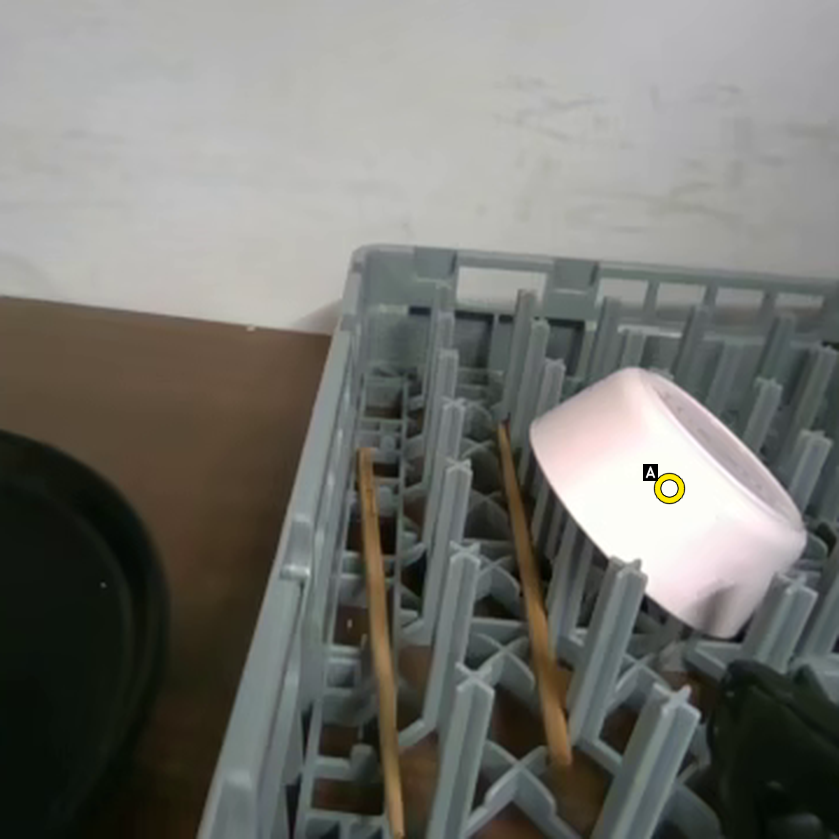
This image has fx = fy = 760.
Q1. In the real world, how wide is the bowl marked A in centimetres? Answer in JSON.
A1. {"result_cm": 10.3}

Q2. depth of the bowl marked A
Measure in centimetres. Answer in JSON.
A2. {"result_cm": 27.8}

